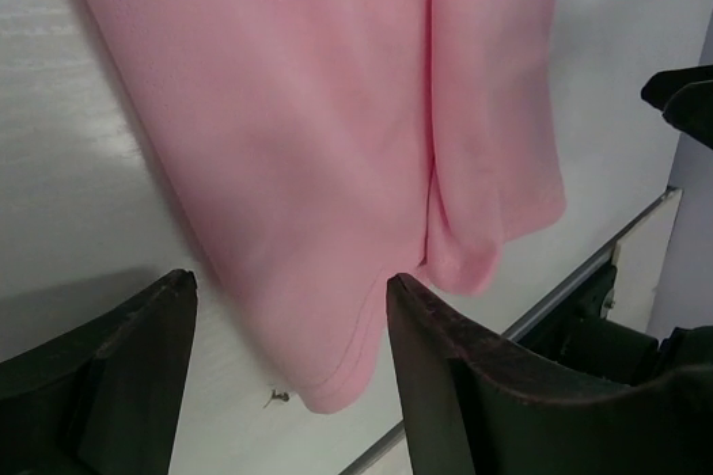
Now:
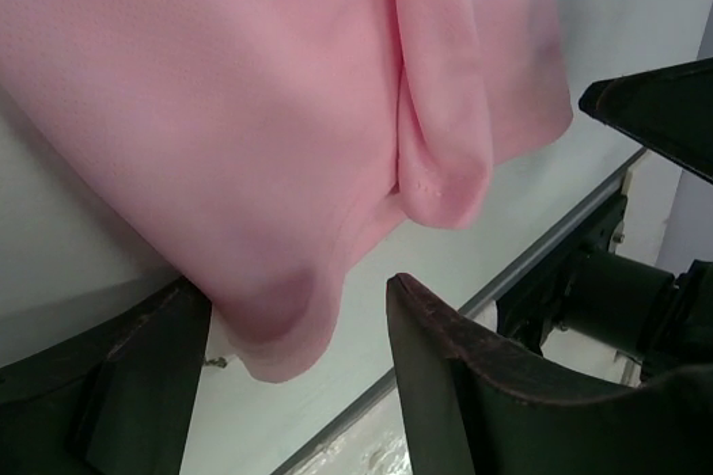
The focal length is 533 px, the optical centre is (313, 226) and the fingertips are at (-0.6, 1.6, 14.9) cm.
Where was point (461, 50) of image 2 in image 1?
[479, 157]
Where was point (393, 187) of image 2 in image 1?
[422, 260]
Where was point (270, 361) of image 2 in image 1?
[321, 395]
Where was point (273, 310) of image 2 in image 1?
[323, 350]
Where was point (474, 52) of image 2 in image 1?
[490, 158]
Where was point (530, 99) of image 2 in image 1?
[532, 193]
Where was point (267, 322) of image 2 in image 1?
[318, 361]
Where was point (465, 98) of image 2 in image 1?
[481, 192]
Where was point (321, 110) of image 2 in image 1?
[374, 203]
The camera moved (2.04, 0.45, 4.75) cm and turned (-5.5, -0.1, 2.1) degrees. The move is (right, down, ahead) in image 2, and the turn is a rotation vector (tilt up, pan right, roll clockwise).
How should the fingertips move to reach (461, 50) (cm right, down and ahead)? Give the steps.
In image 1: (479, 157)
Lens distortion: small
Without the rotation = (479, 157) rotated by (5.5, 0.1, -2.1) degrees = (479, 98)
Shift in y = 98 - 50 = 48 px
Pixels from centre = 98 - 226 = -128 px
Depth = (focal length * move down - pixels from centre * move ahead) / shift = (533 * 0.45 - (-128) * 4.75) / 48 = (239.85 - (-608)) / 48 = 847.85 / 48 = 17.7 cm
Right of the camera = (x - centre x) * depth / focal length = (461 - 313) * 17.7 / 533 = 4.9 cm
Down from the camera = (y - centre y) * depth / focal length = (50 - 226) * 17.7 / 533 = -5.8 cm
From the fingertips = (right, down, depth) - fingertips = (4.9, -5.8, 17.7) - (-0.6, 1.6, 14.9) = (5.5, -7.4, 2.8) cm
Would closing now pinch that exact spot? no
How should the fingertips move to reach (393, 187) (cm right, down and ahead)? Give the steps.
In image 1: (422, 260)
Lens distortion: small
Without the rotation = (422, 260) rotated by (5.5, 0.1, -2.1) degrees = (423, 205)
Shift in x = 423 - 393 = 30 px
Pixels from centre = 423 - 313 = 110 px
Depth = (focal length * move right - pixels from centre * move ahead) / shift = (533 * 2.04 - 110 * 4.75) / 30 = (1087.32 - 522.5) / 30 = 564.82 / 30 = 18.8 cm
Right of the camera = (x - centre x) * depth / focal length = (393 - 313) * 18.8 / 533 = 2.8 cm
Down from the camera = (y - centre y) * depth / focal length = (187 - 226) * 18.8 / 533 = -1.4 cm
From the fingertips = (right, down, depth) - fingertips = (2.8, -1.4, 18.8) - (-0.6, 1.6, 14.9) = (3.4, -3.0, 3.9) cm
Would closing now pinch that exact spot? no
